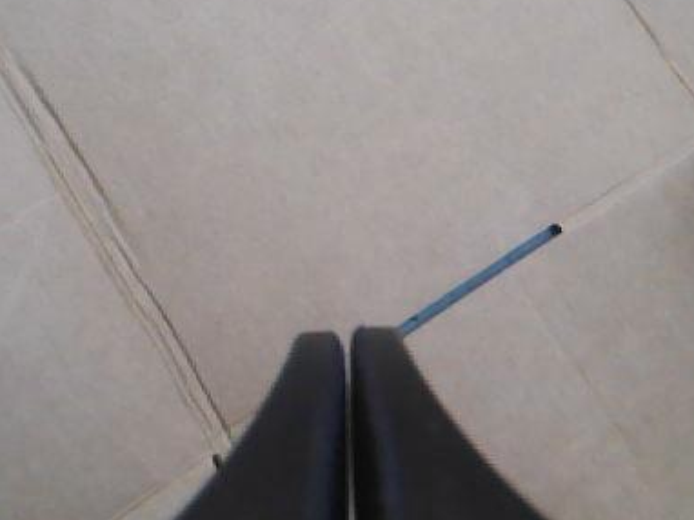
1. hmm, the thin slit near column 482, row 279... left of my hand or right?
Right for the thin slit near column 482, row 279.
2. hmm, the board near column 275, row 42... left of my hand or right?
Left for the board near column 275, row 42.
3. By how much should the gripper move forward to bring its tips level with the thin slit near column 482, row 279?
5.5in ahead.
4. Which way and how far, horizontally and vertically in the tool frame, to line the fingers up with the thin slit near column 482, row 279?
It's 1.7in to the right and 2.3in down in the gripper's frame.
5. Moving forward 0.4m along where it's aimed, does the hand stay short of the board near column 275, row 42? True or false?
False.
